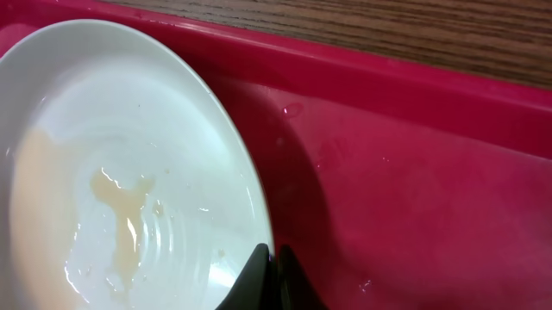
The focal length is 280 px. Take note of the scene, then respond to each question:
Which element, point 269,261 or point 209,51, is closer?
point 269,261

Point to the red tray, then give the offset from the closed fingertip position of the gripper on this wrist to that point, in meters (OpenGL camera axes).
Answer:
(415, 171), offset (0.048, 0.029, 0.000)

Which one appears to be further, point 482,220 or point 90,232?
point 90,232

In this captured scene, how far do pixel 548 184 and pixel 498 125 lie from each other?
24mm

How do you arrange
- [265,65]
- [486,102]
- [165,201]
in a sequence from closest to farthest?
[486,102] < [265,65] < [165,201]

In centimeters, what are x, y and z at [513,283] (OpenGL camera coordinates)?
(7.5, -4.1, -8.7)

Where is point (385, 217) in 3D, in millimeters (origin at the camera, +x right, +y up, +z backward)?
(39, -22, -98)

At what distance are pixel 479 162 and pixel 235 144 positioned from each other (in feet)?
0.27

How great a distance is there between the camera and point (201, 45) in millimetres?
108

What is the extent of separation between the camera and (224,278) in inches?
4.49

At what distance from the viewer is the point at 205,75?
121mm

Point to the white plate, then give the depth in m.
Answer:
[128, 155], 0.131 m

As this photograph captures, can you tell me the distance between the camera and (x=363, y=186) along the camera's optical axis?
10.0 centimetres

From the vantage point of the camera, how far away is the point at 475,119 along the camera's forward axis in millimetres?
82

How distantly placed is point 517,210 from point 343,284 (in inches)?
2.40

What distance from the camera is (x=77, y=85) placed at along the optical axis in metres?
0.14

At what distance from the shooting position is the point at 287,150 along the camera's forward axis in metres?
0.11

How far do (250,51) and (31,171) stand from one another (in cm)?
14.5

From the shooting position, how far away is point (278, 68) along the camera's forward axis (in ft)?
0.33
